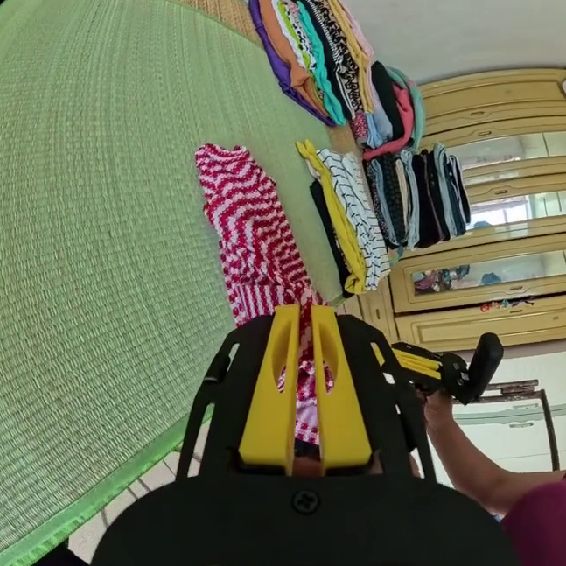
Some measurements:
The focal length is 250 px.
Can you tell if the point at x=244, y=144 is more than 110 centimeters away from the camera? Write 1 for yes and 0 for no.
0
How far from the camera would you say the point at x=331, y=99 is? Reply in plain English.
Roughly 85.6 centimeters.
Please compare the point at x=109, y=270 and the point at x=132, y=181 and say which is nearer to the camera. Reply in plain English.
The nearer one is the point at x=109, y=270.
